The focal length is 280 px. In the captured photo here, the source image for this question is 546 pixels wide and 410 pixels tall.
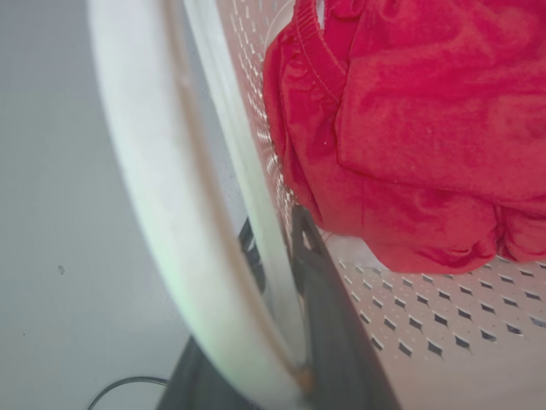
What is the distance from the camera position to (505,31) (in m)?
0.157

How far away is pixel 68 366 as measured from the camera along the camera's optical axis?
39.7cm

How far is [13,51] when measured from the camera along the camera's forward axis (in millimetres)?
391

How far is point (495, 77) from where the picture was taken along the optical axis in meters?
0.156

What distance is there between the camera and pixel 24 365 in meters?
0.405

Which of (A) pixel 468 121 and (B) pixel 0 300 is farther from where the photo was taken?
(B) pixel 0 300

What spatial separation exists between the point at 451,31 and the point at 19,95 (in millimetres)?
525

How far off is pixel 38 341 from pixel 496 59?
0.600 m

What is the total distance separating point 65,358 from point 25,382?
8.3 centimetres

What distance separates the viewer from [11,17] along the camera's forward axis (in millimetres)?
389

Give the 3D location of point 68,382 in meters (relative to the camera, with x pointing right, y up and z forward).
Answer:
(-0.289, -0.251, 0.398)

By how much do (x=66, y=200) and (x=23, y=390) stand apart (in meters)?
0.296

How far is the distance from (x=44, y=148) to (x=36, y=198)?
2.71 inches

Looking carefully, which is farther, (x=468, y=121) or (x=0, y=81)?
(x=0, y=81)

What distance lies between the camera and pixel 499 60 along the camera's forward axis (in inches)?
6.27

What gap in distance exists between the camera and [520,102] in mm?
149

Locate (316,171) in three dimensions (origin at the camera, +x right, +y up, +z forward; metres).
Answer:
(0.033, 0.025, 0.210)

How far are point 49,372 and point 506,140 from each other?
588 mm

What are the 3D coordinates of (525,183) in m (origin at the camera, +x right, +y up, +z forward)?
(0.151, 0.013, 0.155)

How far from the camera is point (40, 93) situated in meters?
0.376
